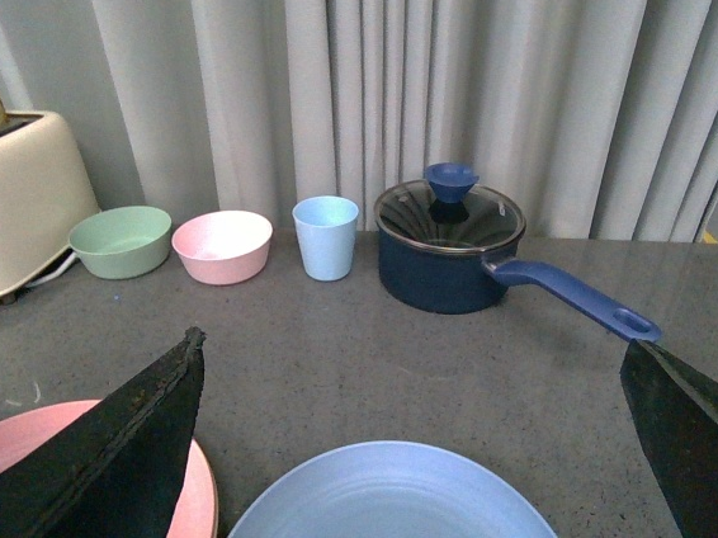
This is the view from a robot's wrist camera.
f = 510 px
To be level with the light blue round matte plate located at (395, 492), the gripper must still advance 14.5 cm.
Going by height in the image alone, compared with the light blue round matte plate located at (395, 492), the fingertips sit higher.
